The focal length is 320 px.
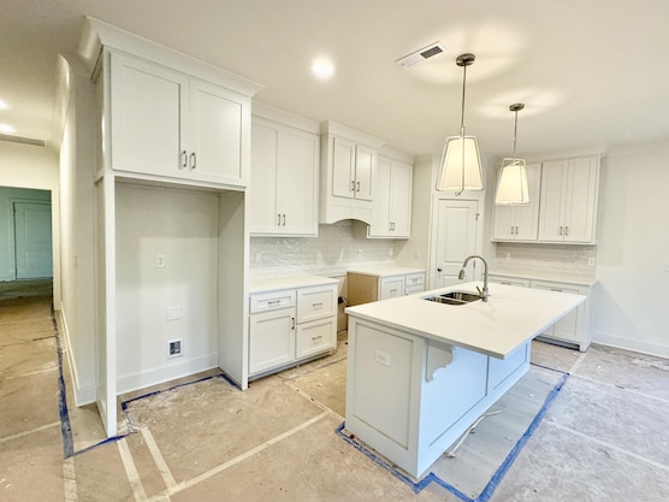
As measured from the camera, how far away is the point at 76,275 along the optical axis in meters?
2.63

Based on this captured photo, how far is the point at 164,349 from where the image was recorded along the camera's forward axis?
2.92 metres

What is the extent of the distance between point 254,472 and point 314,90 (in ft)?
9.18

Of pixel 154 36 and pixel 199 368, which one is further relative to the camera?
pixel 199 368

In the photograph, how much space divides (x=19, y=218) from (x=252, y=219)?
8280 mm

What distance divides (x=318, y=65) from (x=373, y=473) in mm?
2704

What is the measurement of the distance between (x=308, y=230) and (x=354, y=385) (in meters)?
1.84

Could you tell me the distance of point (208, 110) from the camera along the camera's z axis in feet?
8.00

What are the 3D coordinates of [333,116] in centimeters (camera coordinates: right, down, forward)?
(0, -141, 330)

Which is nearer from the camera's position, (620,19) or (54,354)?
(620,19)

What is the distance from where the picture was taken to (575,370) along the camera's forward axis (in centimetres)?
331

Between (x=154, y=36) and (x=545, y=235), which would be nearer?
(x=154, y=36)

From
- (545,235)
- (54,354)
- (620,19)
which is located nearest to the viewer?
(620,19)

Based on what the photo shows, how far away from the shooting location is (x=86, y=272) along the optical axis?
101 inches

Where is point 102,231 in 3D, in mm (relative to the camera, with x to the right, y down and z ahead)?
(-1566, -131, 2214)

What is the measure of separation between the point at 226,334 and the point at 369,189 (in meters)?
2.38

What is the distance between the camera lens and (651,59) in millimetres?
1969

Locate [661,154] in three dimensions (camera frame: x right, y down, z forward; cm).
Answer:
(394, -116, 364)

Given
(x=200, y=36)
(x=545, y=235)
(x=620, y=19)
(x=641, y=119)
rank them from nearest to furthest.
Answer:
(x=620, y=19)
(x=200, y=36)
(x=641, y=119)
(x=545, y=235)

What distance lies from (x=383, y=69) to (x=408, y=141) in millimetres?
1887

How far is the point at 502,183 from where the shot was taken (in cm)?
265

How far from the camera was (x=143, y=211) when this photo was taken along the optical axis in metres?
2.73

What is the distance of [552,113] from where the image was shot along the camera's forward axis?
295 centimetres
